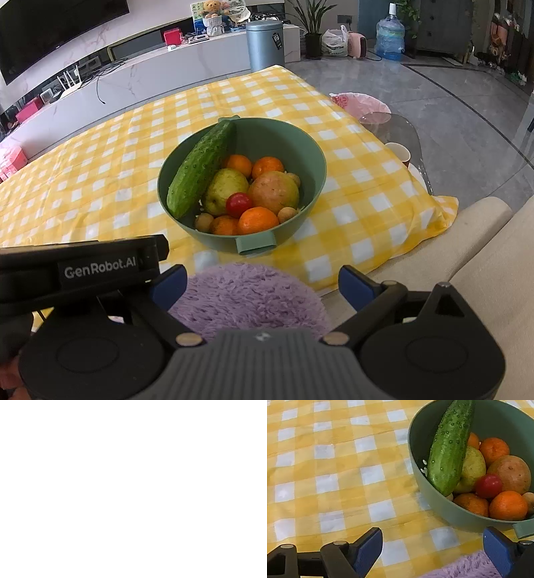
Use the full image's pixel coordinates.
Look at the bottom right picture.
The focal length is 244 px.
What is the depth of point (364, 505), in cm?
28.8
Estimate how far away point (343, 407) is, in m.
0.394
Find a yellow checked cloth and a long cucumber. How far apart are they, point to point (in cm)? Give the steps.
Yellow checked cloth: at (301, 439), depth ≈ 33.7 cm
Long cucumber: at (451, 449), depth ≈ 23.0 cm
Gap in the image plane ≈ 22.3 cm
Depth gap = 33.7 - 23.0 = 10.7 cm
Straight-line distance = √(gap in the image plane² + depth gap²) = √(22.3² + 10.7²) = 24.7 cm
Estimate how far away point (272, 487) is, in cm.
28.0
